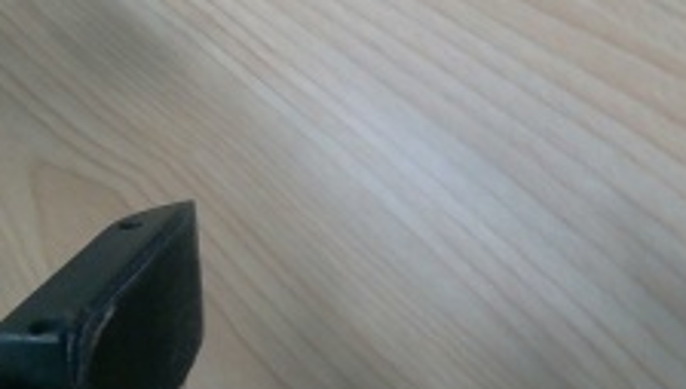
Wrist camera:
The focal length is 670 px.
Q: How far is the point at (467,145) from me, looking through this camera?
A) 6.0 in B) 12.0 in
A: A
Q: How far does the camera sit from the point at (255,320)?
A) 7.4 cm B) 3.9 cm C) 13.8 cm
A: C
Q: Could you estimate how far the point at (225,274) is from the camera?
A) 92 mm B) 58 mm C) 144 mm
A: C
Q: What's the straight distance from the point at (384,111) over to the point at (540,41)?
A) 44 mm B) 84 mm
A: A
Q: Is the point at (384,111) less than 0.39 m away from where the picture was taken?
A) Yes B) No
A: A
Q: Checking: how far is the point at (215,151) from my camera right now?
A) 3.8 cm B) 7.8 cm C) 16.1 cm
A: C
